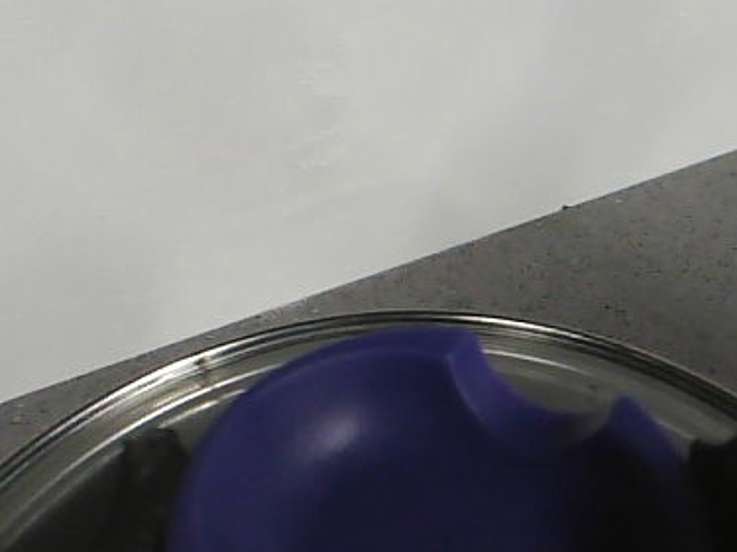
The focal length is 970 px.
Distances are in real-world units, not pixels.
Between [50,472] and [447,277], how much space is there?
305mm

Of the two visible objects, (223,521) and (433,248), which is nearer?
(223,521)

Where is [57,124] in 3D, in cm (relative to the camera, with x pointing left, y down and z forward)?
(10.9, -5.4, 35.0)

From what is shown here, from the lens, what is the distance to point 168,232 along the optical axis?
1.306 ft

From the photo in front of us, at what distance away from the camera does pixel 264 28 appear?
36.6 cm

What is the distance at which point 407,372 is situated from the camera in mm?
130

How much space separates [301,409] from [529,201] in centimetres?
38.5

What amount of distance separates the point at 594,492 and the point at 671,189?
438mm

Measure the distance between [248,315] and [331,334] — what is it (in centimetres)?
24.8

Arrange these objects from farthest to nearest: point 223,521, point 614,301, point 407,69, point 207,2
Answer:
point 614,301 → point 407,69 → point 207,2 → point 223,521

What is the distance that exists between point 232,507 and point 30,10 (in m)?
0.255

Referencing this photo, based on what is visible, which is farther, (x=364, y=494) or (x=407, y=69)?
(x=407, y=69)

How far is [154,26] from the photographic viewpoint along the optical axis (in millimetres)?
345

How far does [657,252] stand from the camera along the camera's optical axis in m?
0.482

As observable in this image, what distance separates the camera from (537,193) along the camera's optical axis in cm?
49.6

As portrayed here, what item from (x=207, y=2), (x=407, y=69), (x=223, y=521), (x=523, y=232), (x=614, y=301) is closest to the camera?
(x=223, y=521)

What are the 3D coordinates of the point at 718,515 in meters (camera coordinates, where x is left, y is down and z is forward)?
(-0.040, 0.027, 0.110)

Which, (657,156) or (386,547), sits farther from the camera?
(657,156)

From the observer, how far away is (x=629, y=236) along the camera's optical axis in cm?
49.3

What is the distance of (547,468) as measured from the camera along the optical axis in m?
0.123

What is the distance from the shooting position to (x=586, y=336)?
0.200 metres

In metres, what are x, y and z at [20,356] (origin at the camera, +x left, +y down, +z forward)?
(0.136, 0.031, 0.398)

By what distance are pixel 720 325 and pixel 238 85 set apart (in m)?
0.241
